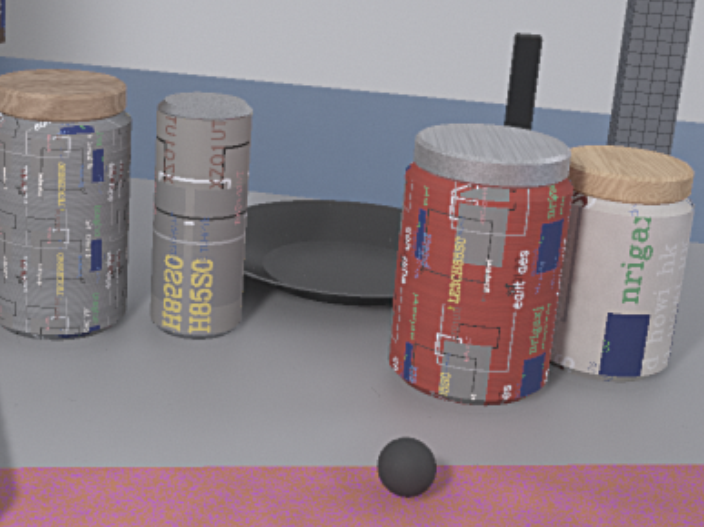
Q: Compute the depth of pixel [557, 253] in camera coordinates. In centimetres, please.
A: approximately 63.2 cm
Q: How far off is the jar at [479, 262] from whoever took this picture, in centimetres?
A: approximately 61.4 cm
Q: Q: distance between the jar at [479, 262] and pixel [182, 100], in centimetres?
A: approximately 18.6 cm
